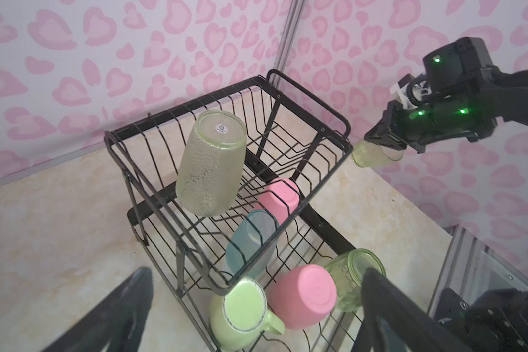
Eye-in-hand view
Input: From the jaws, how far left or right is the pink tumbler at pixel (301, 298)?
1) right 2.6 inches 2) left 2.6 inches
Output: 1) right 2.6 inches
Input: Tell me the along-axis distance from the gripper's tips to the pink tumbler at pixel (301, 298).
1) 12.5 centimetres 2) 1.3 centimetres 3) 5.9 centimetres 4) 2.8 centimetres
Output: 1) 12.5 centimetres
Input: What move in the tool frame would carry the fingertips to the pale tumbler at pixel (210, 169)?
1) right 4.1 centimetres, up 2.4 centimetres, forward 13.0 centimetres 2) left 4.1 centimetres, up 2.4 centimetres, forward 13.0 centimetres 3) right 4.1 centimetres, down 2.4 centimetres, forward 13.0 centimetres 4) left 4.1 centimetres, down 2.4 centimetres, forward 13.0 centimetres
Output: 4) left 4.1 centimetres, down 2.4 centimetres, forward 13.0 centimetres
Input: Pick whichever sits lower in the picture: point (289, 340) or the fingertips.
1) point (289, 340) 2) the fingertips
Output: 1) point (289, 340)
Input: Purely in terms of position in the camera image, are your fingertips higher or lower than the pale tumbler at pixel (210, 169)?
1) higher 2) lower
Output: 2) lower
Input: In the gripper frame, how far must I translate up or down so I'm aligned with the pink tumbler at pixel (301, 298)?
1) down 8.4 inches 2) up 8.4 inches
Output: 1) down 8.4 inches
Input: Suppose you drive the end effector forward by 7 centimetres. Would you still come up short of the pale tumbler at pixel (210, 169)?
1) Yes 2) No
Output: 1) Yes
